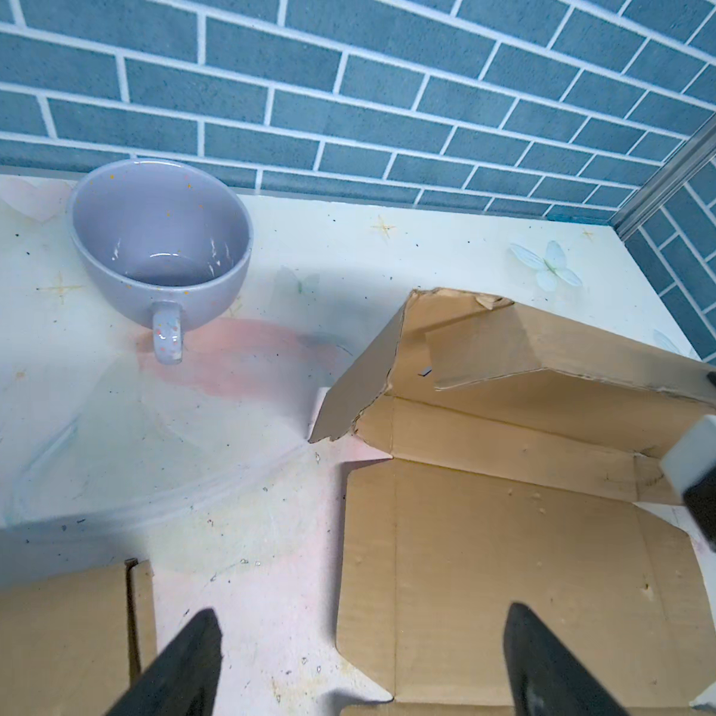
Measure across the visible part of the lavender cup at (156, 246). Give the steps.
Physical size ≈ 12.2 cm
Edges: (102, 294), (227, 187)
Size in the image = sqrt((227 - 102)^2 + (294 - 187)^2) = 165 px
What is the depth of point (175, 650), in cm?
7.9
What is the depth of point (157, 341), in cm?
25.2
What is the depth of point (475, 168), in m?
0.54
